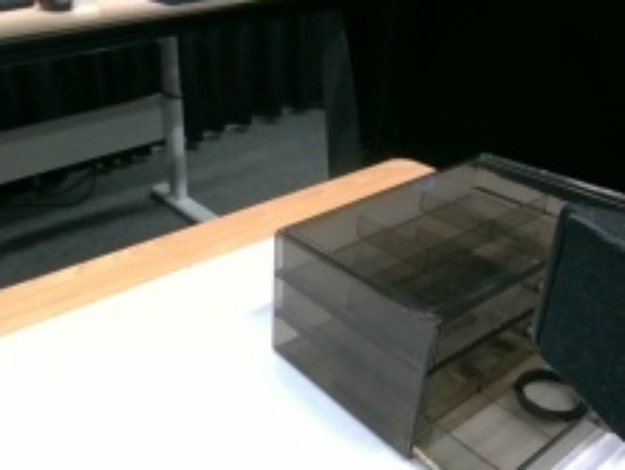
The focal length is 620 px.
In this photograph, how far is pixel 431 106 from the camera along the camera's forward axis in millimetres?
1281

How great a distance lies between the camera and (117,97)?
8.046 feet

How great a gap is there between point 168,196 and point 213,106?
848 mm

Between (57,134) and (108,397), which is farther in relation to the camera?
(57,134)

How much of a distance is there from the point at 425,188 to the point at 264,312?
0.539 feet

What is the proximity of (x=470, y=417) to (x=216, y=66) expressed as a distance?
8.654ft

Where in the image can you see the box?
(422, 267)

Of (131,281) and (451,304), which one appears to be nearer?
(451,304)

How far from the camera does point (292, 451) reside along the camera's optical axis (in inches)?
14.93

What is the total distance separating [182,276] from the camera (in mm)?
552

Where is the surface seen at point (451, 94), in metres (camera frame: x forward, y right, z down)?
(1.229, 0.256, -0.265)

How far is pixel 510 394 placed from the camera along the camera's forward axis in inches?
17.10

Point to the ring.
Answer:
(547,394)

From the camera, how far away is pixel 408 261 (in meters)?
0.457

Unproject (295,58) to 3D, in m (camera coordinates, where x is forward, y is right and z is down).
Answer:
(3.195, -0.098, -0.902)

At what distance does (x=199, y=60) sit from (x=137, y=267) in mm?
2371

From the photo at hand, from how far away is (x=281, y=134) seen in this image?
2988 mm

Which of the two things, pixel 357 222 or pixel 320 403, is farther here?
pixel 357 222

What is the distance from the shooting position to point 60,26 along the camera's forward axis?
46.91 inches
